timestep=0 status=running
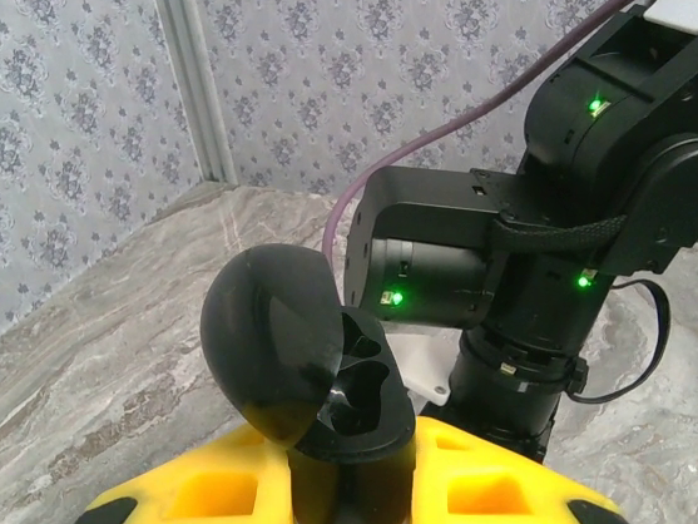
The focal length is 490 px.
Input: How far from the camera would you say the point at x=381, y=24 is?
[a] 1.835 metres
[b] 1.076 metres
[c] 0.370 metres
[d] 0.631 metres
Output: d
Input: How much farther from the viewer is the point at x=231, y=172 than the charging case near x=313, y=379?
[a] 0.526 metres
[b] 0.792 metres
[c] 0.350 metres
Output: b
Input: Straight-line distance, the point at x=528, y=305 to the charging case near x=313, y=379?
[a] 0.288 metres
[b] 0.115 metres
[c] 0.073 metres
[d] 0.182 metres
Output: d
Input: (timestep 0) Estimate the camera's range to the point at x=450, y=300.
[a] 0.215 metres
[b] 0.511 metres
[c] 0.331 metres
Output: a
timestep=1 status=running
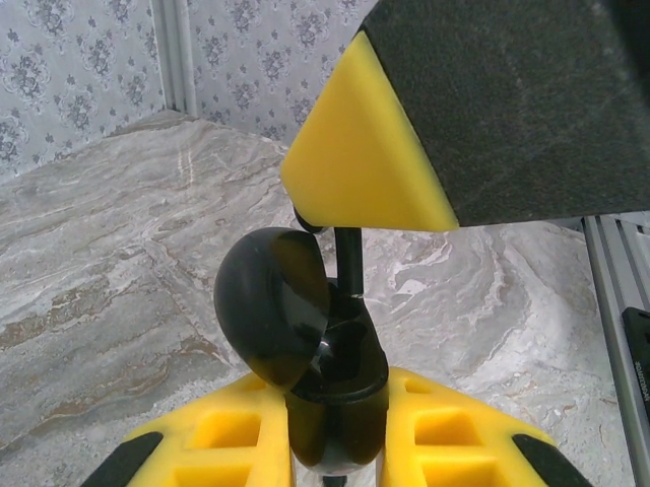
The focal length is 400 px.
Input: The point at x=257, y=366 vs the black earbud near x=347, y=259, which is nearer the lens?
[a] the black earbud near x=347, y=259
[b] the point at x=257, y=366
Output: b
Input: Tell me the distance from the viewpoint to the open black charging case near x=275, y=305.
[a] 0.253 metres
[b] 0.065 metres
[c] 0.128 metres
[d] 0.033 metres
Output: b
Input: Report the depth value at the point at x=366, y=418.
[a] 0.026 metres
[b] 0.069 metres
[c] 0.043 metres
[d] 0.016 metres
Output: b
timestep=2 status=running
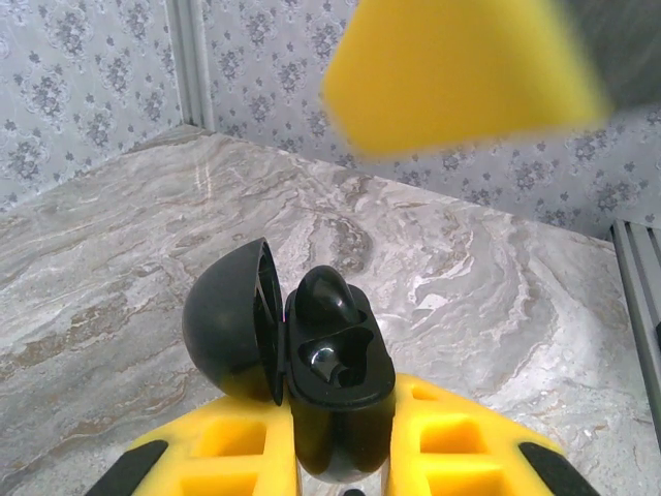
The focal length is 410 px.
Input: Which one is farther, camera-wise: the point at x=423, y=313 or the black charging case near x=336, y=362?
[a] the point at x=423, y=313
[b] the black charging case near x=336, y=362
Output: a
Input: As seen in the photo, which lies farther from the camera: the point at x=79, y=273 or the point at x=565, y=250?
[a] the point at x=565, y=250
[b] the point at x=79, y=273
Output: a
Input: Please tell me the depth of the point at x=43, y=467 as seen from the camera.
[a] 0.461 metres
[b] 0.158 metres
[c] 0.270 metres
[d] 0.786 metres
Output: c
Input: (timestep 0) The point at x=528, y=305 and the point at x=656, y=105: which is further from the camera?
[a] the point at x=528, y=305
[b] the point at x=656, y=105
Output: a
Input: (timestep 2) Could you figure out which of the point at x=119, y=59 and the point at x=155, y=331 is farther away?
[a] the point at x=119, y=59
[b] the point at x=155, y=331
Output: a
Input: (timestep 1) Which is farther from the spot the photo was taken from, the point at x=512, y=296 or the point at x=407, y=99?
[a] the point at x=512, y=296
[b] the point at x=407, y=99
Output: a
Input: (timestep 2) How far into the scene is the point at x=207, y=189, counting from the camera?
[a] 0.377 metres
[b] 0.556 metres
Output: b
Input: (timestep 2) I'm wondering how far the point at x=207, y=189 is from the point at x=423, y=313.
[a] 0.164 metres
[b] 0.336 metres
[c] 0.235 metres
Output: b
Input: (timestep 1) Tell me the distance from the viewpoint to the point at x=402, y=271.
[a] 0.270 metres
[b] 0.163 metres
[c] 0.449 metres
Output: c
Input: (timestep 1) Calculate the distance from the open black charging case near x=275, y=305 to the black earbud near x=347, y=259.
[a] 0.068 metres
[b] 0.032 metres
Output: b
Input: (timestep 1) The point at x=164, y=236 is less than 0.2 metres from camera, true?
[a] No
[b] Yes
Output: a
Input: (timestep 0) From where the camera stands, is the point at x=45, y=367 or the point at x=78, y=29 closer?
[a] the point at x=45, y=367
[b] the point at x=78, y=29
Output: a
